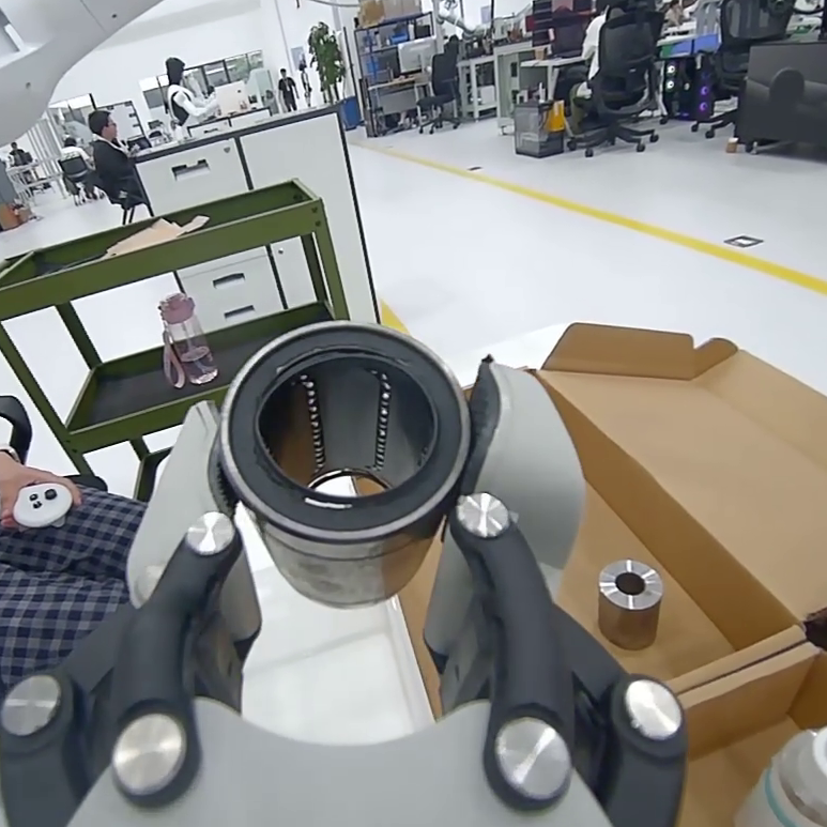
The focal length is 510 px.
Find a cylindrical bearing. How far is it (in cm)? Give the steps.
Location: (351, 556)
Endpoints: (252, 515), (463, 391)
Size in the image = sqrt((463 - 252)**2 + (515 - 391)**2) = 245 px
True size ~ 5.0 cm
Distance = focal length * true size / size in the image = 510 * 5.0 / 245 = 10.4 cm
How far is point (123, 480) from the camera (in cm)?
165.5
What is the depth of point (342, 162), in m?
1.869
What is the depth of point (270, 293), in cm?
208.7
